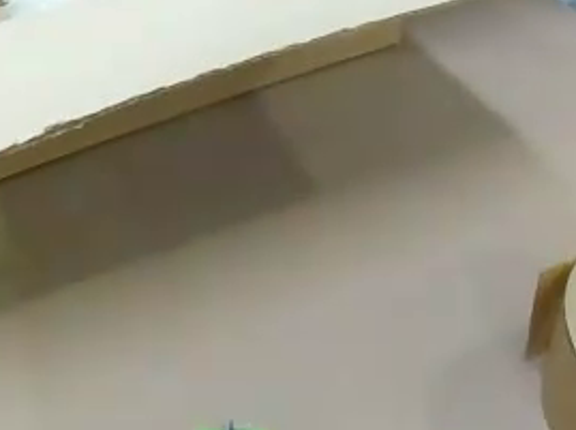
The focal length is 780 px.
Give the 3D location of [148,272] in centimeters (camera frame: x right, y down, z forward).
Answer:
(-6.7, 2.8, 36.5)

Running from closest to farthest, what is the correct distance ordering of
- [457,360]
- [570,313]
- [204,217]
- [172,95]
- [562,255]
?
[570,313] < [457,360] < [562,255] < [204,217] < [172,95]

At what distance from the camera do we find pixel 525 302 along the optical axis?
330 mm

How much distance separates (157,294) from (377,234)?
0.362 feet

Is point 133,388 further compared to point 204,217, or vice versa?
point 204,217

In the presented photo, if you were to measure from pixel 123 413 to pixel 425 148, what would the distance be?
216 mm

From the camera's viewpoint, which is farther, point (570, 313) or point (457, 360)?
point (457, 360)

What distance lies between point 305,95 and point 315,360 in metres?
0.195

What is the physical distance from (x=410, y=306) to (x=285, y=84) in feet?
0.628

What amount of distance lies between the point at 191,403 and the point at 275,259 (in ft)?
0.282

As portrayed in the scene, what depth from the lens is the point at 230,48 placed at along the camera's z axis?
1.036ft

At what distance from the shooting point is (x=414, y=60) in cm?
47.8

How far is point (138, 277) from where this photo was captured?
0.364 metres

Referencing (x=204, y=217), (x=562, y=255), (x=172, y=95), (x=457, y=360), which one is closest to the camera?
(x=457, y=360)

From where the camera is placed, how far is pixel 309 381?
311 millimetres

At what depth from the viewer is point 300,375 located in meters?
0.314

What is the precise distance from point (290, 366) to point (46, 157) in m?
0.213

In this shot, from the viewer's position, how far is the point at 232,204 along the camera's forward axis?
1.303 ft

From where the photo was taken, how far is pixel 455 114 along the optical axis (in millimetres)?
435

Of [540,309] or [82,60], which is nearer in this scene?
[540,309]

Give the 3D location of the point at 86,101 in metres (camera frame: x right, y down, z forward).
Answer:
(-0.080, -0.046, 0.297)

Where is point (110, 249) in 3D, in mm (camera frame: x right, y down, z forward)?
(-90, 17, 381)

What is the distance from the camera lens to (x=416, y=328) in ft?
1.074
